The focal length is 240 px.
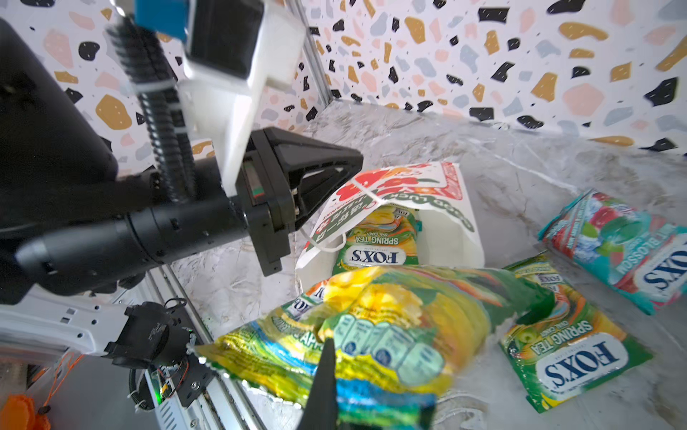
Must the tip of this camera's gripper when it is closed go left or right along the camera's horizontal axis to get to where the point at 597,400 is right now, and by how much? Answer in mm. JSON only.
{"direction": "right", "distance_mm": 299}

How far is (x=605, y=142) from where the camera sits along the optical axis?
46.7cm

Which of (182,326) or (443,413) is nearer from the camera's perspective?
(443,413)

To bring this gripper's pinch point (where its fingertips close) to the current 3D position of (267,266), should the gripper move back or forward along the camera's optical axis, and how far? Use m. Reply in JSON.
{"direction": "forward", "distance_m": 0.066}

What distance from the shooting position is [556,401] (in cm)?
27.1

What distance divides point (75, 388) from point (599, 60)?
1.164 metres

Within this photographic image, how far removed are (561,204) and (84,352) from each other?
0.772 meters

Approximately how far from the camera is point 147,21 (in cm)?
9.2

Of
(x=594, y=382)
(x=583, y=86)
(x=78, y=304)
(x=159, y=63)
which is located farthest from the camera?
(x=583, y=86)

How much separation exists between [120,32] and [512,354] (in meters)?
0.438

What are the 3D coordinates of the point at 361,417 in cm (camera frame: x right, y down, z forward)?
(0.6, 4.7, 5.9)

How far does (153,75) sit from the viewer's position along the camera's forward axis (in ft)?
0.331

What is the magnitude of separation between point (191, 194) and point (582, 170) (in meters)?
0.604

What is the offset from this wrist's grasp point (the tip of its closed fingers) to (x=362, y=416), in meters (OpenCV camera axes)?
(0.007, -0.004, -0.035)

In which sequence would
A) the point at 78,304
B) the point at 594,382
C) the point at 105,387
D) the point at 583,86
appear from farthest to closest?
the point at 105,387, the point at 583,86, the point at 78,304, the point at 594,382

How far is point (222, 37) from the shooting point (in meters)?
0.095

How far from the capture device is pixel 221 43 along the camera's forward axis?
0.096 m

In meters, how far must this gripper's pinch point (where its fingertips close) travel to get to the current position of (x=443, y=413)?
0.320

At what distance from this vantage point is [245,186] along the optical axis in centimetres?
13.8

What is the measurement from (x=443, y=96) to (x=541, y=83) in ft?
0.671

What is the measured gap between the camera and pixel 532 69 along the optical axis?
0.468 metres

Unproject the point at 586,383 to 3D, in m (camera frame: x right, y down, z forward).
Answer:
(0.281, 0.179, 0.271)

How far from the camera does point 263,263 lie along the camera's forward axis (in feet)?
0.514

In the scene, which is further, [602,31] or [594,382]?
[602,31]

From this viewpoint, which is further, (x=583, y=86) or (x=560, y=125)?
(x=560, y=125)

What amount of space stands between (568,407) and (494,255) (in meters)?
0.187

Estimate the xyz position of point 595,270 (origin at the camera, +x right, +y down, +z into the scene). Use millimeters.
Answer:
(347, 70, 322)
